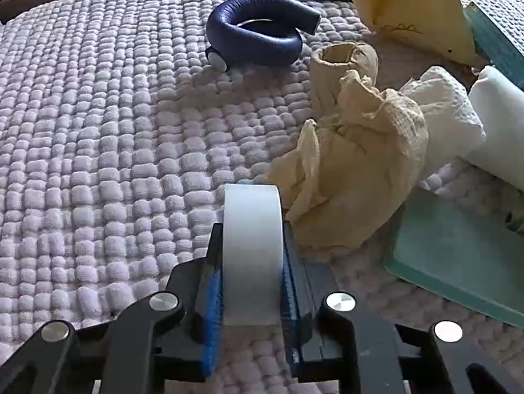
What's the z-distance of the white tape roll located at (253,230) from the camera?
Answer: 0.09 m.
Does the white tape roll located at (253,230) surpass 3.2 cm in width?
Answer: No.
